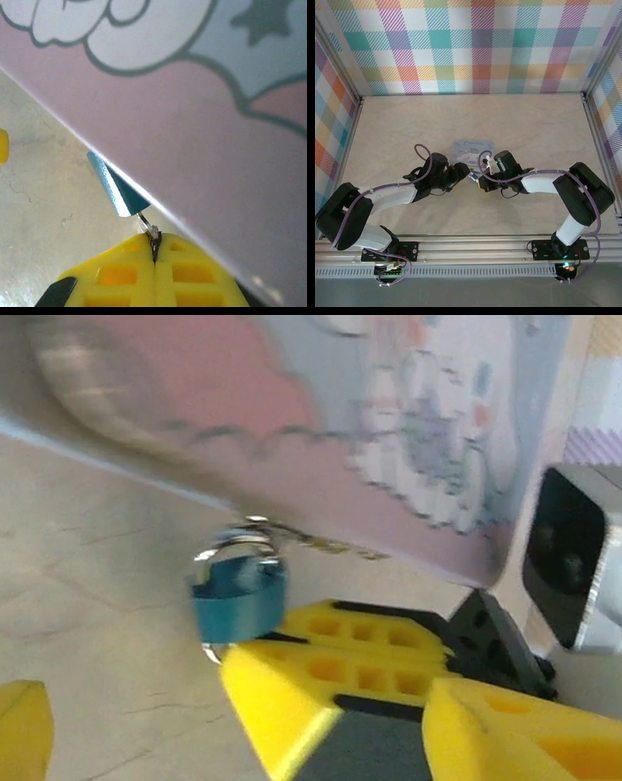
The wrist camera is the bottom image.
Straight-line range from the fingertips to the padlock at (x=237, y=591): 5 cm.
